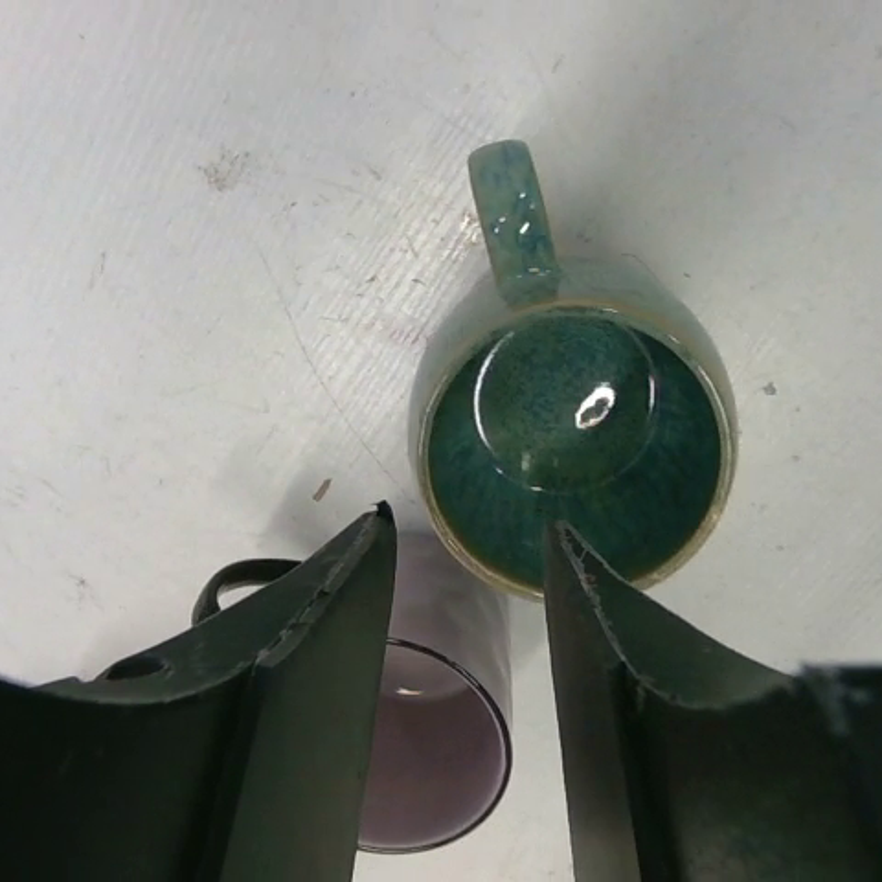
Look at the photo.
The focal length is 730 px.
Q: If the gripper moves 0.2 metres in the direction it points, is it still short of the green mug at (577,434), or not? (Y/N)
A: N
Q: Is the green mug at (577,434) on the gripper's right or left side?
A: right
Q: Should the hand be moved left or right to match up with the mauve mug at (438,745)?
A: left
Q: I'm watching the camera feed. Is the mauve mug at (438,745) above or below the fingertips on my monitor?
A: below
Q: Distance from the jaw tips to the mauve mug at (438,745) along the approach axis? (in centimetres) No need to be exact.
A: ~1 centimetre
